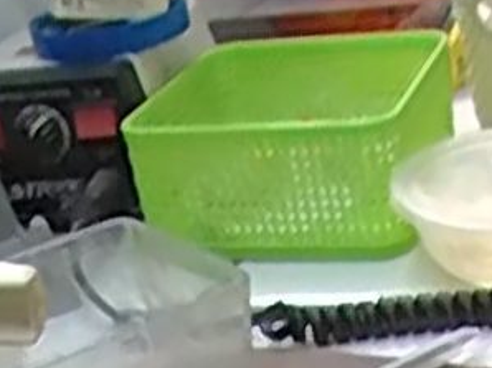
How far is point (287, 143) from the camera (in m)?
0.580
